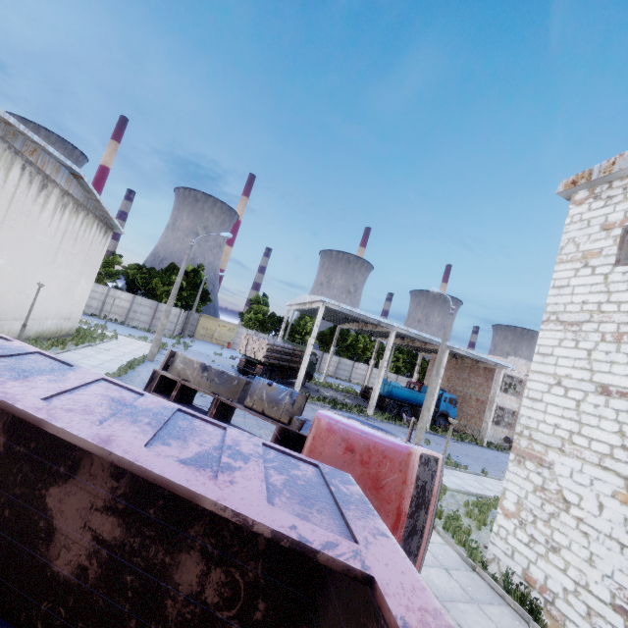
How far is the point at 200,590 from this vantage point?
3344 millimetres

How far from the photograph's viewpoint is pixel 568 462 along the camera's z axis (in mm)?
7426

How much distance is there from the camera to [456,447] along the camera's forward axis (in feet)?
80.9

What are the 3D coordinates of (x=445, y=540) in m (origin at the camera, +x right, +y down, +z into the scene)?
(3.87, 6.64, 9.22)

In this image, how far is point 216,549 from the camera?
3379 millimetres

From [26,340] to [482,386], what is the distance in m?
37.8

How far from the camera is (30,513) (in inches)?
154

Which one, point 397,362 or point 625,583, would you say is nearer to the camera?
point 625,583

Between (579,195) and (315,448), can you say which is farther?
(579,195)

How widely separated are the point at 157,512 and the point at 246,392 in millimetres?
5546

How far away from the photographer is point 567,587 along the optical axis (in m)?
6.73

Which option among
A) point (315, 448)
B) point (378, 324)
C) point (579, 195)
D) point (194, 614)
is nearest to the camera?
point (194, 614)

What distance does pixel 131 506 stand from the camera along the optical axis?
3.65 metres

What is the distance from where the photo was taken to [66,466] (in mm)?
3906

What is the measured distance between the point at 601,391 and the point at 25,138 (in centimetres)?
1998

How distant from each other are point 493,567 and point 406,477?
20.6 ft

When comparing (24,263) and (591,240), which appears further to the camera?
(24,263)

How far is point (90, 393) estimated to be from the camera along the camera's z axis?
3.40 meters

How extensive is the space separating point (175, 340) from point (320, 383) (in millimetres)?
18313

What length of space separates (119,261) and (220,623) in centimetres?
4417

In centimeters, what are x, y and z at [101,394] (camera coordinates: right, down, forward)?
(-235, 89, 347)

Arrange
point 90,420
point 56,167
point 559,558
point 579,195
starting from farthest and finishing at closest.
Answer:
point 56,167 > point 579,195 > point 559,558 > point 90,420

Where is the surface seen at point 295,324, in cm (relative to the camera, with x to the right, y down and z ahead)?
(-326, 185, 5647)
